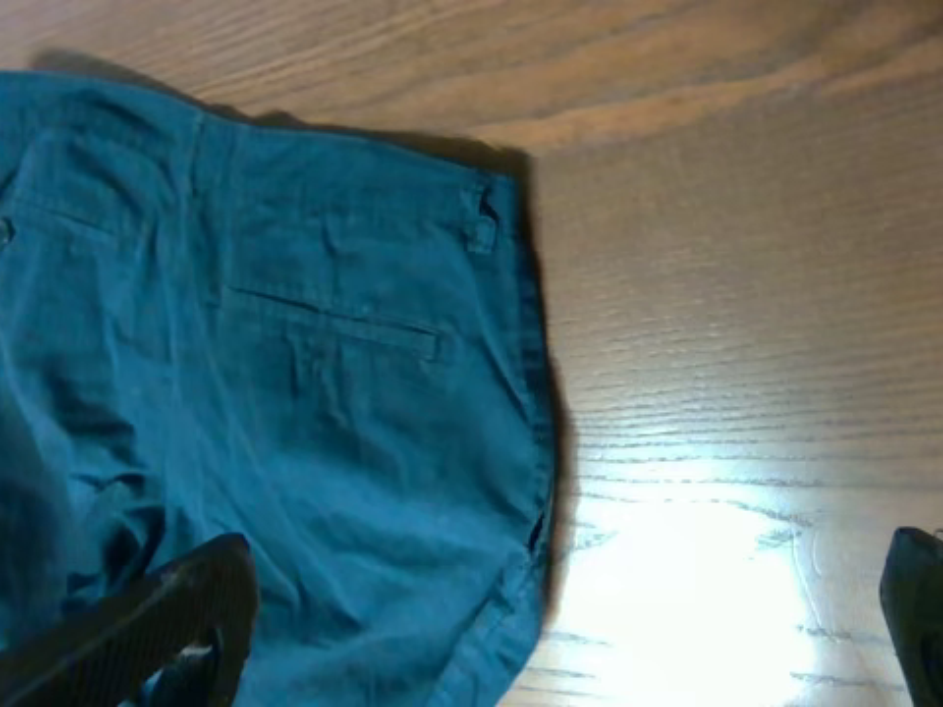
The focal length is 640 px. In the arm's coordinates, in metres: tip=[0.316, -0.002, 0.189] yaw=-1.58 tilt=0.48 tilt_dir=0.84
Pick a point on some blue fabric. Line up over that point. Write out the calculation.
Blue fabric: at (248, 360)
Spot straight below the gripper: (732, 378)
Offset right in the picture: about -0.273 m
Offset up in the picture: about -0.006 m (as if seen from straight overhead; perspective puts the point's pixel above the landing spot)
Picture right, in the arm's axes = (cos(yaw), sin(yaw)) = (cos(-1.58), sin(-1.58)) = (-0.009, -1.000)
Picture up, in the arm's axes = (-sin(yaw), cos(yaw)) = (1.000, -0.009)
Move = offset right * picture right + offset up * picture up = -0.273 * (-0.009, -1.000) + (-0.006) * (1.000, -0.009) = (-0.004, 0.273) m
Goal = tip + move = (0.316, -0.002) + (-0.004, 0.273) = (0.312, 0.271) m
Length of the move = sqrt((-0.004)^2 + 0.273^2) = 0.273 m
Lined up before the move (within 0.02 m)? 0.273 >= 0.02, so no
